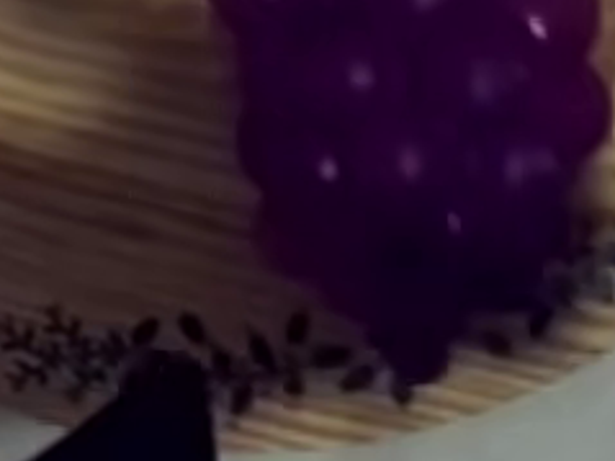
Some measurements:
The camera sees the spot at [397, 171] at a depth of 16.2 centimetres.
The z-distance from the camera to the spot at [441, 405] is 22.8 centimetres.
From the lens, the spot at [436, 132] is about 15.8 centimetres away.
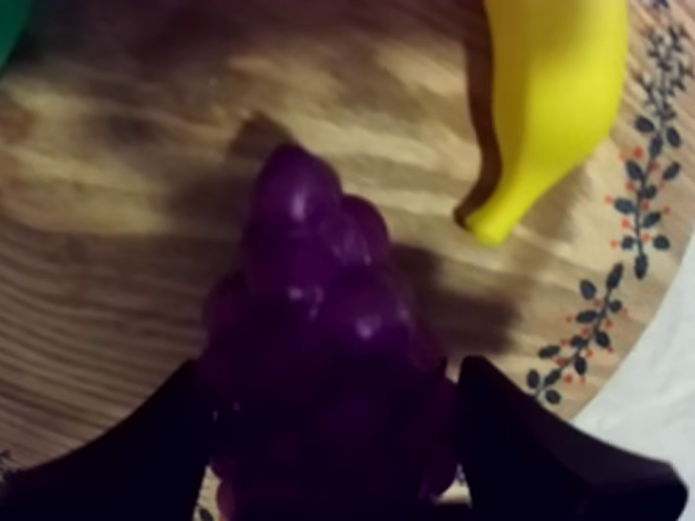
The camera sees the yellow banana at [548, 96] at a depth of 11.2 centimetres.
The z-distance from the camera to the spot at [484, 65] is 13.7 centimetres.
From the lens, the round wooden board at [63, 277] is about 14.4 centimetres away.
